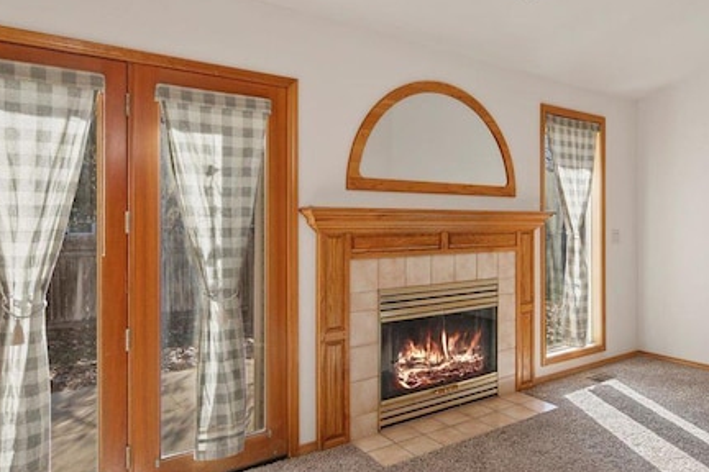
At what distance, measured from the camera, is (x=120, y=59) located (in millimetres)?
2614

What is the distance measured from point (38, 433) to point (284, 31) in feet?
7.31

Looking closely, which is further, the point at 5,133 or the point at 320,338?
the point at 320,338

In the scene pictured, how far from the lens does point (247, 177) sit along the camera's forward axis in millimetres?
2899

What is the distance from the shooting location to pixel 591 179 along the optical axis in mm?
4605

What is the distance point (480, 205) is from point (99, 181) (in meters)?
2.40

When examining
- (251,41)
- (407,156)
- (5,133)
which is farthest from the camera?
(407,156)

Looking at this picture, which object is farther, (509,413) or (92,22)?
(509,413)

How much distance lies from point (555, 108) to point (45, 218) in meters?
3.60

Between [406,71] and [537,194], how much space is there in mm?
1522

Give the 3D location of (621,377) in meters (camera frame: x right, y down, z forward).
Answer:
(2.19, 1.17, 4.21)

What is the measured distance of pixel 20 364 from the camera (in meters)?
2.41

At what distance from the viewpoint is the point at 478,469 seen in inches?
108

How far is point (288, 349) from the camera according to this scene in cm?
306

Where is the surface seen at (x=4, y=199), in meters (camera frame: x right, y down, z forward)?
(-1.41, -0.15, 2.39)

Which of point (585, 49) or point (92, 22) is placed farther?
point (585, 49)

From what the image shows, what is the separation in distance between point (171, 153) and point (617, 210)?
392cm

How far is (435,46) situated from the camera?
3.57 m

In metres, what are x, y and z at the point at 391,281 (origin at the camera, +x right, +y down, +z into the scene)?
(0.24, 0.28, 3.39)

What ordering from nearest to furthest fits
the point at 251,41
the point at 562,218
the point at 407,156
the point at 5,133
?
1. the point at 5,133
2. the point at 251,41
3. the point at 407,156
4. the point at 562,218

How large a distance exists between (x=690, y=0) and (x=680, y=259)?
237 centimetres

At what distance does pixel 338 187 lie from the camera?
3.22 m

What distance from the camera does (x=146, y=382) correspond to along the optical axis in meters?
2.71
